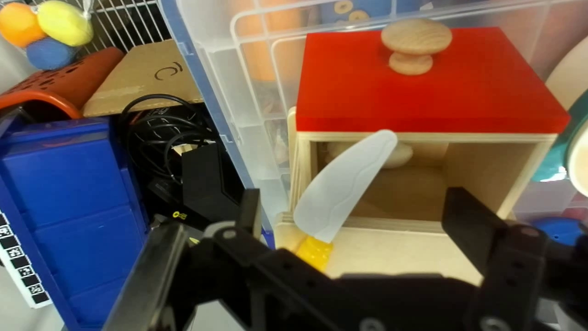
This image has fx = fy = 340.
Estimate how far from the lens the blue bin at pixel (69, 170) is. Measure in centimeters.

Approximately 41.4 centimeters.

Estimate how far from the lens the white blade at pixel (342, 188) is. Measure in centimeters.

Approximately 15.8 centimeters.

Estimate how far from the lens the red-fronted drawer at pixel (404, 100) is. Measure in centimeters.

Approximately 15.6 centimeters.

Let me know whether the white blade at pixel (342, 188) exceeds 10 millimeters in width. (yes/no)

Yes.

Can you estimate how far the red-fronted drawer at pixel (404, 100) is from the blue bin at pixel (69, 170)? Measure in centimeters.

Approximately 41.9 centimeters.

